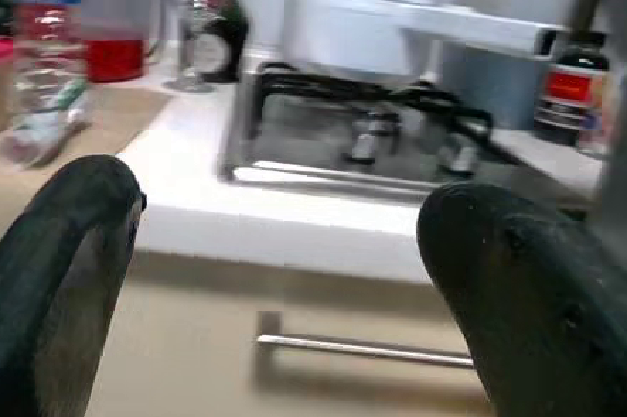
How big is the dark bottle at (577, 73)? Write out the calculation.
Real size: about 13.1 cm
Edges: (555, 141), (592, 31)
Apparent size = sqrt((592 - 555)^2 + (141 - 31)^2) = 116 px
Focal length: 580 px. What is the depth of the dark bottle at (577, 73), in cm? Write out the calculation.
Distance = focal length * real size / apparent size = 580 * 13.1 / 116 = 65.5 cm
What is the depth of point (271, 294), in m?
0.375
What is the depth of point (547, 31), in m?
0.465
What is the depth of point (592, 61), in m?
0.626
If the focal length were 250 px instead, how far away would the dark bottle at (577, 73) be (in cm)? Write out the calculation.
Distance = focal length * real size / apparent size = 250 * 13.1 / 116 = 28.2 cm
